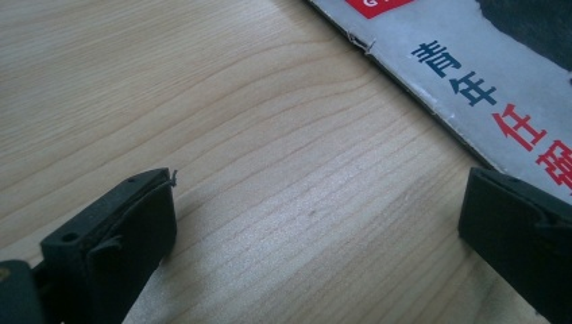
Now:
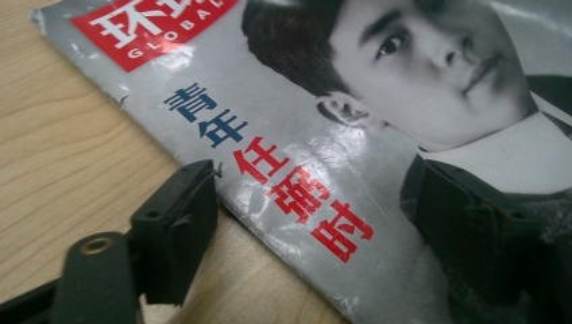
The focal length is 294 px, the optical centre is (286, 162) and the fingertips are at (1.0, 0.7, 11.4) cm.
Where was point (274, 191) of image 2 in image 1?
[541, 159]
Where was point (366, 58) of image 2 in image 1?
out of view
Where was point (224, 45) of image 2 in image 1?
[454, 7]
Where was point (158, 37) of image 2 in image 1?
out of view
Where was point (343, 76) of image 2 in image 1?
out of view
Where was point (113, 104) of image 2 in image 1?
[361, 49]
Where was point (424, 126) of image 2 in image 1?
out of view
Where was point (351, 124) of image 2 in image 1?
out of view
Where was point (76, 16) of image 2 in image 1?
out of view
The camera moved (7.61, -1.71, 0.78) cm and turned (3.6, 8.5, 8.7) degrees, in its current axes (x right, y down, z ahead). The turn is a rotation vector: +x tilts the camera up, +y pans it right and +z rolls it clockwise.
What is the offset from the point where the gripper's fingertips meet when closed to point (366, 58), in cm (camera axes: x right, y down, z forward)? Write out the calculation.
In image 1: out of view, so can't triangulate
Depth by eye ≈ 12.9 cm
Right of the camera = (x - centre x) * depth / focal length = (366 - 286) * 12.9 / 294 = 3.5 cm
Down from the camera = (y - centre y) * depth / focal length = (58 - 162) * 12.9 / 294 = -4.6 cm
Offset = (right, down, depth) - fingertips = (3.5, -4.6, 12.9) - (1.0, 0.7, 11.4) = (2.5, -5.3, 1.5) cm
If I closed now, would that point be between the fingertips? no
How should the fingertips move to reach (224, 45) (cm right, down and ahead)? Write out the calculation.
In image 1: (454, 7)
Lens distortion: small
Without the rotation = (454, 7) rotated by (-3.6, -8.5, -8.7) degrees = (375, 20)
Parallax in x = 375 - 224 = 151 px
Pixels from centre = 375 - 286 = 89 px
Depth = (focal length * move right - pixels from centre * move ahead) / parallax = (294 * 7.61 - 89 * 0.78) / 151 = (2237.34 - 69.42) / 151 = 2167.92 / 151 = 14.4 cm
Right of the camera = (x - centre x) * depth / focal length = (224 - 286) * 14.4 / 294 = -3.0 cm
Down from the camera = (y - centre y) * depth / focal length = (45 - 162) * 14.4 / 294 = -5.7 cm
Offset = (right, down, depth) - fingertips = (-3.0, -5.7, 14.4) - (1.0, 0.7, 11.4) = (-4.0, -6.4, 3.0) cm
If I closed now, would that point be between the fingertips? no
